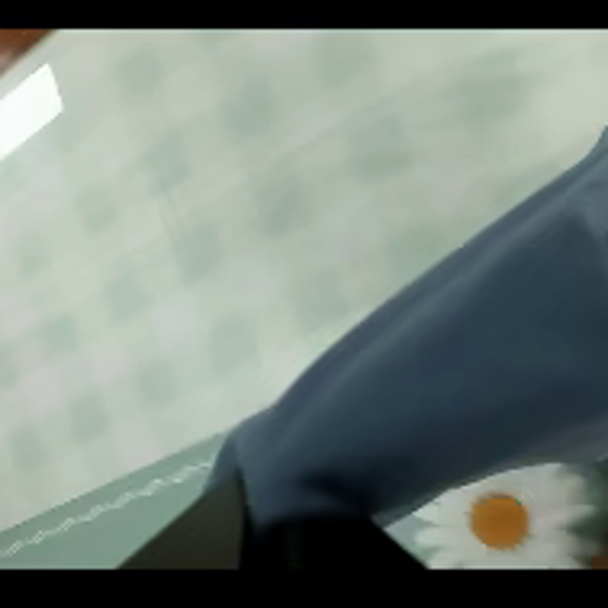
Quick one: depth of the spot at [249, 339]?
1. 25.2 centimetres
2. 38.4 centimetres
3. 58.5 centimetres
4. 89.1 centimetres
3

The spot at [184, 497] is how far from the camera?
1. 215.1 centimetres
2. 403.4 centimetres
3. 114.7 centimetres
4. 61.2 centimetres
4

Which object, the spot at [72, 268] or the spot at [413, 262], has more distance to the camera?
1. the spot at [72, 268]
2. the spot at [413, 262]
1

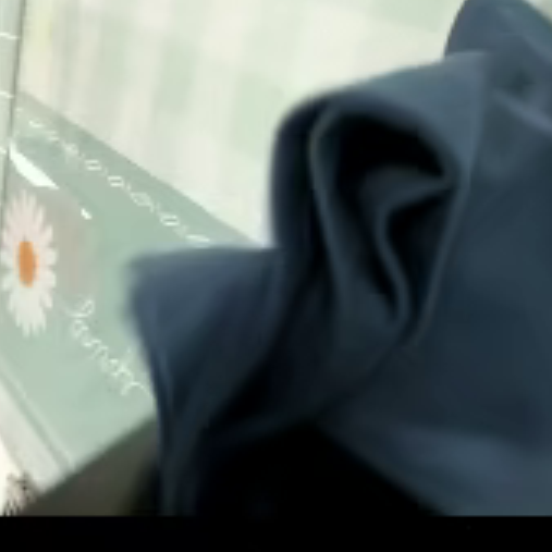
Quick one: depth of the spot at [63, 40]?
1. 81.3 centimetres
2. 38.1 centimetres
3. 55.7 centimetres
3

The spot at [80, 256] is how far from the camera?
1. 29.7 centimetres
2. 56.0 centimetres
2

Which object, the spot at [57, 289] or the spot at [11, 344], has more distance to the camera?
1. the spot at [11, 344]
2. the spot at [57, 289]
1

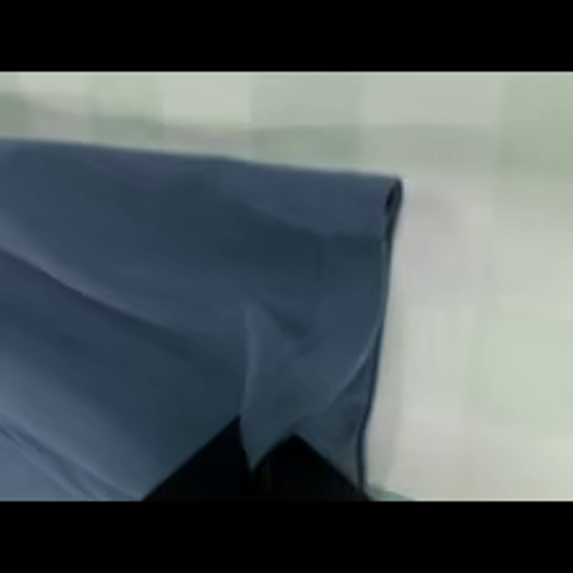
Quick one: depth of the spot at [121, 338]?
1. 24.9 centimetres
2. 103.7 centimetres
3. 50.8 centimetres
1

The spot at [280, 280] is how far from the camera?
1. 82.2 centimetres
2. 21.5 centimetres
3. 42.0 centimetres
2

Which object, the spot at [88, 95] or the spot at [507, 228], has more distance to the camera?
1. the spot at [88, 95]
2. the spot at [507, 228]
1

